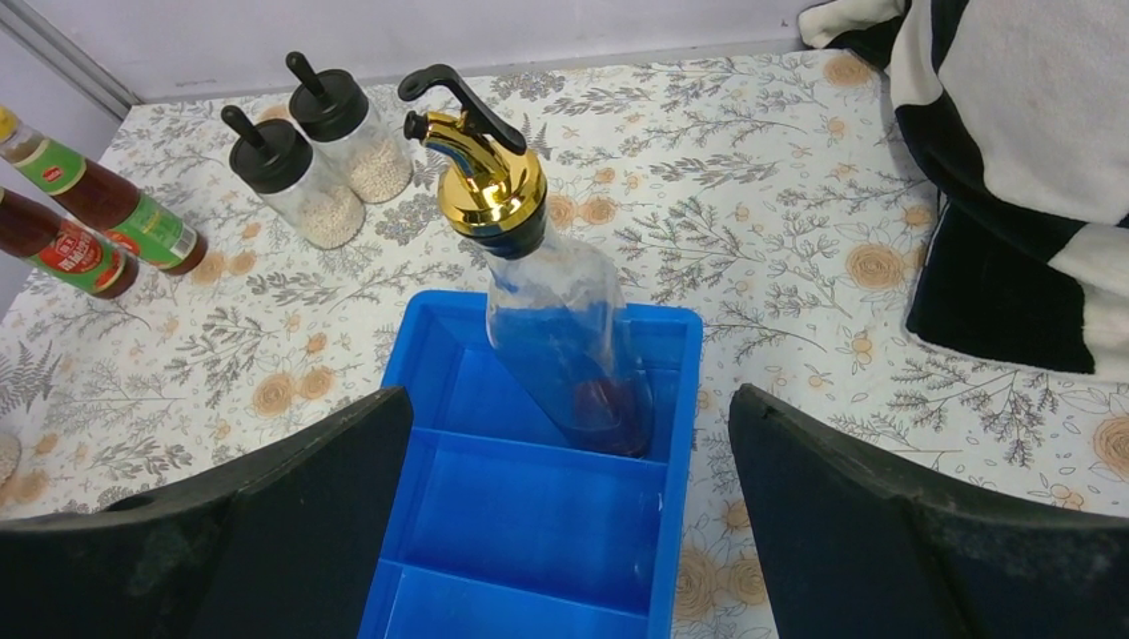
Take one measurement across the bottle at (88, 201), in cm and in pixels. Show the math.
Physical size ≈ 4.8 cm
Endpoints: (78, 218), (108, 171)
Apparent size = √((108 - 78)² + (218 - 171)²) = 56 px
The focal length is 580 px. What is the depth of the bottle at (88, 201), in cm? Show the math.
Depth = focal length · physical size / apparent size = 580 · 4.8 / 56 = 49.7 cm
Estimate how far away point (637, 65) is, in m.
0.568
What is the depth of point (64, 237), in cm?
52.5
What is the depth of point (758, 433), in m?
0.126
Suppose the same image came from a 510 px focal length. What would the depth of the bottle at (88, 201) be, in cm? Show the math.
Depth = focal length · physical size / apparent size = 510 · 4.8 / 56 = 43.7 cm
